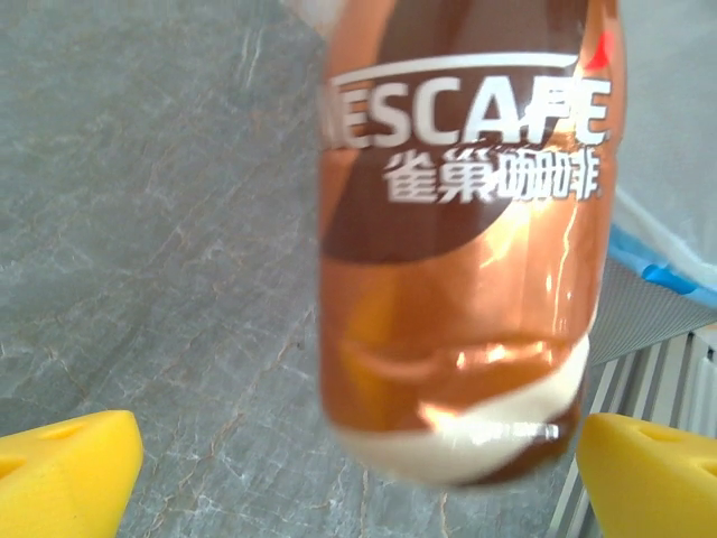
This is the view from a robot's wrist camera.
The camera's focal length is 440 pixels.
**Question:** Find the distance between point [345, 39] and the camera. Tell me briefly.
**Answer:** It's roughly 78 millimetres from the lens.

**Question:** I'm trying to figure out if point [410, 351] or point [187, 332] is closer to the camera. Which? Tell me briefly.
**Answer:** Point [410, 351] is closer.

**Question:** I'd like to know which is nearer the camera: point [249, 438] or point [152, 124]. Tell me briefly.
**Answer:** Point [249, 438] is the nearer one.

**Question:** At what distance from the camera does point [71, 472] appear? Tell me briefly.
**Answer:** 72 millimetres, roughly.

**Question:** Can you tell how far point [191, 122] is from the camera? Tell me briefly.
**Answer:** Close to 416 millimetres.

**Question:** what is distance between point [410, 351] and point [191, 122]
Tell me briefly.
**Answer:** It comes to 407 millimetres.

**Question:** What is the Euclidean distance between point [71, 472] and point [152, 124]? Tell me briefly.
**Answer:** It's about 388 millimetres.

